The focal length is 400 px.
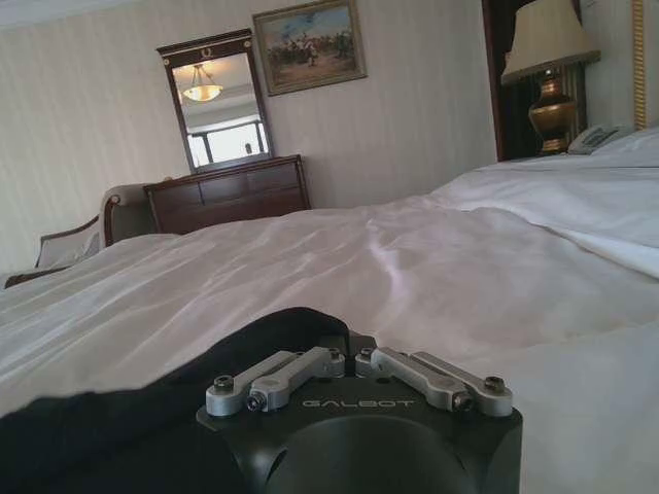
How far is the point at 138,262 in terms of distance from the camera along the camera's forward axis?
3.142ft

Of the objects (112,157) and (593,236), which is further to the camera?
(112,157)

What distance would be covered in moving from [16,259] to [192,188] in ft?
6.006

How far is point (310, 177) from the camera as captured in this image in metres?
3.243

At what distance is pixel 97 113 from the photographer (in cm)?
314.5

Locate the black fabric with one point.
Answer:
(278, 331)

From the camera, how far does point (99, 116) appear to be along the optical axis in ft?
10.336

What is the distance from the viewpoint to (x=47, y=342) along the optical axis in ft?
1.549

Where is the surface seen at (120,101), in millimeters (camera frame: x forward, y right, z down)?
(3127, -1600, -1164)

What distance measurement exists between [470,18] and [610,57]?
149.5cm

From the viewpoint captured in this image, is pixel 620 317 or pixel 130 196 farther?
pixel 130 196

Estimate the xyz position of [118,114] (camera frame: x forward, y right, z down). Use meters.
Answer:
(3.146, -1.626, -1.066)

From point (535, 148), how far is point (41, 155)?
3839 mm

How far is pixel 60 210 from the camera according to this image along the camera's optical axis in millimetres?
3291

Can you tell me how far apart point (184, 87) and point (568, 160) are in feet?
9.553

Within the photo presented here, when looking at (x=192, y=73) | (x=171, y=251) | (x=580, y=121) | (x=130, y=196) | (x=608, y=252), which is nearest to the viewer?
(x=608, y=252)

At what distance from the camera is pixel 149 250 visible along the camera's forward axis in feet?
3.769

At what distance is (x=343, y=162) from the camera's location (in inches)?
126.76
